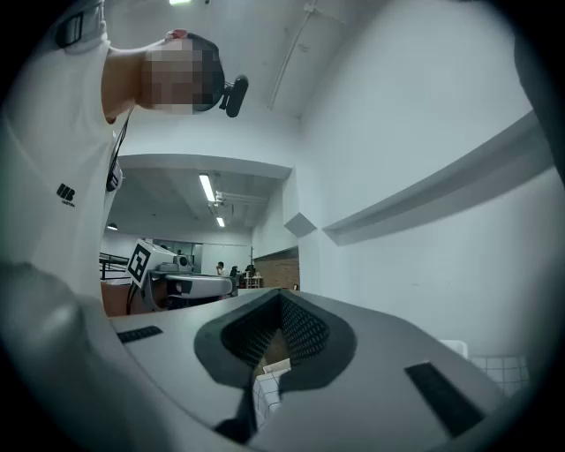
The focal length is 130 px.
Judging by depth only, is the spot at (x=231, y=128) nearer to the viewer than the spot at (x=326, y=190)?
A: Yes
B: No
B
Of the spot at (x=246, y=190) and the spot at (x=367, y=152), which has the smaller depth?
A: the spot at (x=367, y=152)
B: the spot at (x=246, y=190)
A
how far the spot at (x=231, y=128) from the spot at (x=367, y=152)
A: 54.7 inches
B: 110.3 inches
C: 222.6 inches
D: 449.3 inches
A
The spot at (x=347, y=186) vs the spot at (x=332, y=258), which is nearer the lens?
A: the spot at (x=347, y=186)
B: the spot at (x=332, y=258)
A
What distance is the spot at (x=376, y=122) from the camera at?
A: 12.0 inches
B: 22.2 inches
C: 41.0 inches
B
